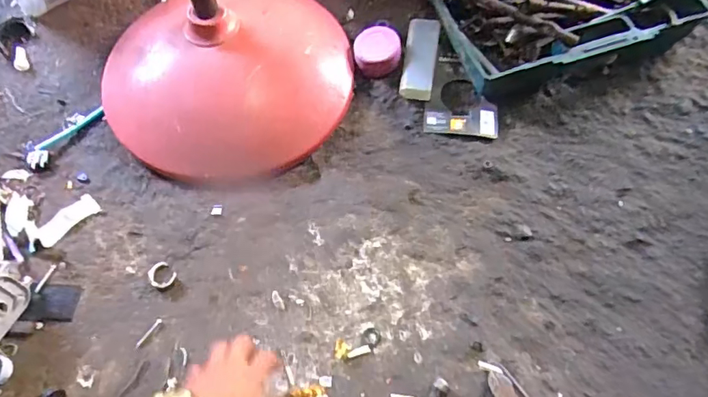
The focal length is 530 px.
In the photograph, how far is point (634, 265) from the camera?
0.734 m

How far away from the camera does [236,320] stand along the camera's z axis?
716 mm

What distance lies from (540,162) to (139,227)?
605 millimetres

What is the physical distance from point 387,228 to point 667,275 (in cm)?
38.6

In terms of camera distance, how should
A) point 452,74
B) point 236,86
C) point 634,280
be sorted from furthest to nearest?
point 452,74, point 236,86, point 634,280

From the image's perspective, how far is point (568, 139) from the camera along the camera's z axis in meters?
0.823

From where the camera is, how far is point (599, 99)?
84.8cm

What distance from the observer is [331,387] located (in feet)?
2.208

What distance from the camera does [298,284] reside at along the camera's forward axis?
2.410 feet

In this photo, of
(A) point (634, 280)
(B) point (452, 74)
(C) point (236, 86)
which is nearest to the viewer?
(A) point (634, 280)

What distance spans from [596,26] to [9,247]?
91.7 cm

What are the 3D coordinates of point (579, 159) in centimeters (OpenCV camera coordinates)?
(34.1, -5.8, 80.5)

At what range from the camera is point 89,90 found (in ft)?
2.877

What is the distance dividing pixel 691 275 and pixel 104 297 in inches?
31.64

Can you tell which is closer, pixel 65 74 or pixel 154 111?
pixel 154 111

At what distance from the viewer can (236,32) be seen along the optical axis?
0.796 metres

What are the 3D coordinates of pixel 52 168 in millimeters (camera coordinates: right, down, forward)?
(-460, -45, 813)

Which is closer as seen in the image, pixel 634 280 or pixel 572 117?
pixel 634 280

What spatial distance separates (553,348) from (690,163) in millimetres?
369

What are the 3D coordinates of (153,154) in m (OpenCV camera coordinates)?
(-0.293, -0.064, 0.778)

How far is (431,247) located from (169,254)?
1.212 ft

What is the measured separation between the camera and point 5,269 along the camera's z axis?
69.3cm

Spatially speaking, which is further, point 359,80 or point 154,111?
point 359,80
